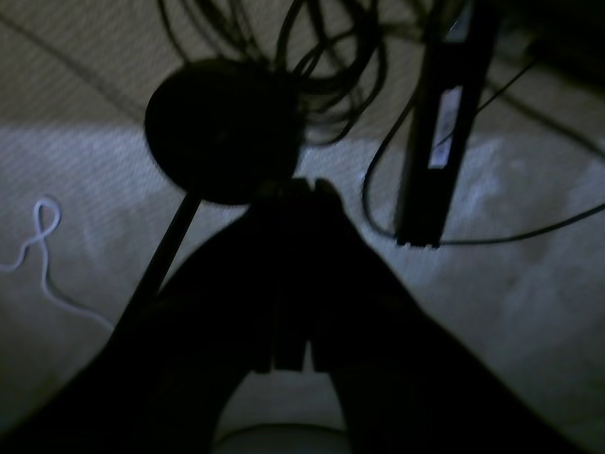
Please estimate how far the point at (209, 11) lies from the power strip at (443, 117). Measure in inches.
Roughly 14.8 in in a straight line.
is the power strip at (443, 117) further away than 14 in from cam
yes
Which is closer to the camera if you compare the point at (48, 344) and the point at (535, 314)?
The point at (535, 314) is in front.
